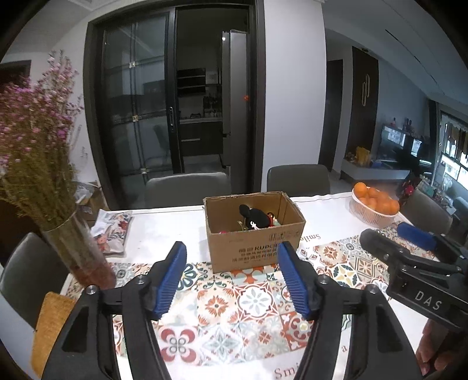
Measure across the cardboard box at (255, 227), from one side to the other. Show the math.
Actual span: about 20.2 cm
Edges: (252, 193), (260, 265)
Span in pixels = sqrt((260 - 252)^2 + (265 - 193)^2) = 72 px
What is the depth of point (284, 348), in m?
0.266
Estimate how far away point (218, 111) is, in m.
3.259
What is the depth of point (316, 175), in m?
0.843
